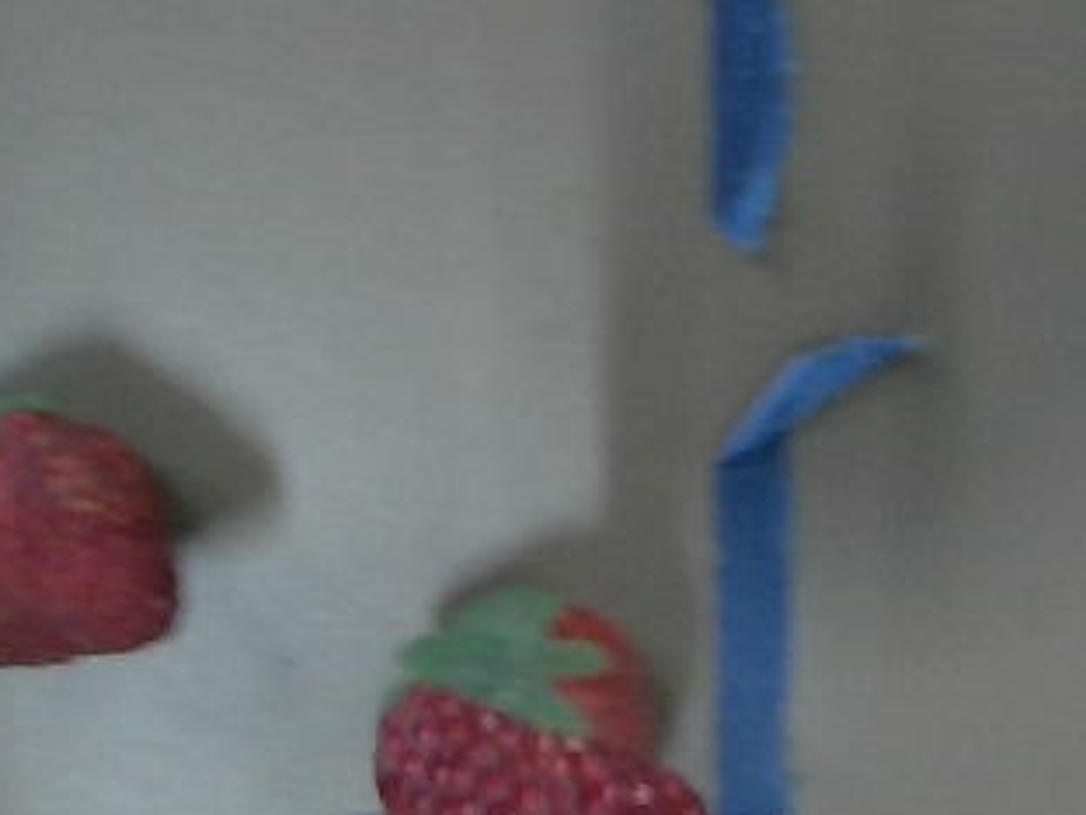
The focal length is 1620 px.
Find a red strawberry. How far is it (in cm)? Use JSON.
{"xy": [26, 524], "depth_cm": 18.4}
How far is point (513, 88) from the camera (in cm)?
19.6
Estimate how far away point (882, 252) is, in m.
0.195
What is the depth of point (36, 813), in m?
0.220
